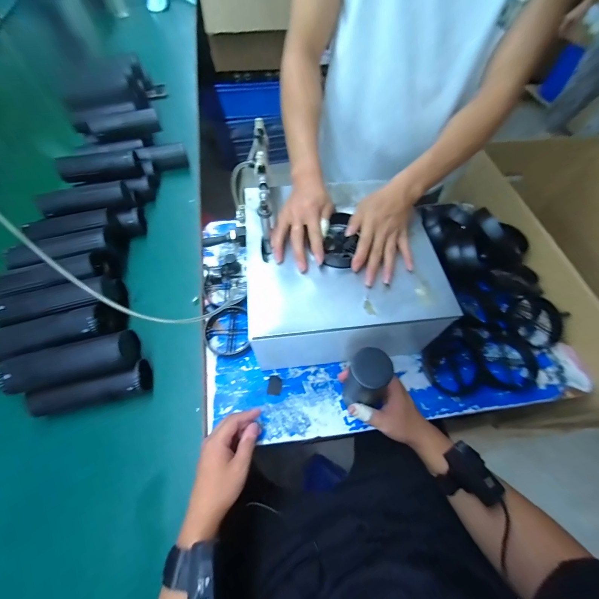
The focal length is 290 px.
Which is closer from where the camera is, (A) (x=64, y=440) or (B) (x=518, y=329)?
(A) (x=64, y=440)

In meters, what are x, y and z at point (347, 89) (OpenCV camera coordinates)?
(0.088, -0.387, 0.526)

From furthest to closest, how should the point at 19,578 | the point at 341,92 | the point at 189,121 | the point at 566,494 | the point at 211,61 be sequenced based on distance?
the point at 211,61
the point at 566,494
the point at 189,121
the point at 341,92
the point at 19,578

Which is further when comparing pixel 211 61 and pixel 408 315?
pixel 211 61

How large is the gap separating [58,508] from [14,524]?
2.03 inches

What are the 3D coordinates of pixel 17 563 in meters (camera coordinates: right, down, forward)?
(-0.380, 0.357, 0.386)

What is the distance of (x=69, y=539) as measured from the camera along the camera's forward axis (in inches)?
16.06

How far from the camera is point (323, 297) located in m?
0.43

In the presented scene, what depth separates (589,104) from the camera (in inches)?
62.57

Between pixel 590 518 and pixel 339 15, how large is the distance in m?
1.91

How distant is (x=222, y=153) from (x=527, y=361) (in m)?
1.72

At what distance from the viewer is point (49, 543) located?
1.322 feet

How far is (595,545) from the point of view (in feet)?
3.79

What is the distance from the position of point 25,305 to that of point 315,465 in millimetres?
928

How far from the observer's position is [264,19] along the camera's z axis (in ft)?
4.42

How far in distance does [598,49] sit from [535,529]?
219.2 centimetres

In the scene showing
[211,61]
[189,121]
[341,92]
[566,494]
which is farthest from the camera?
[211,61]

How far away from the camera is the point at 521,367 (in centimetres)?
53.0

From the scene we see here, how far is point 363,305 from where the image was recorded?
0.41 m

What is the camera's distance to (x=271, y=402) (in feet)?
1.63

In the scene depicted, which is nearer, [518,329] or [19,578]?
[19,578]

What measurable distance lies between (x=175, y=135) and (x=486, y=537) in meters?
1.17

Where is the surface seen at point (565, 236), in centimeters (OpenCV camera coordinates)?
(88.1, -21.0, 94.6)
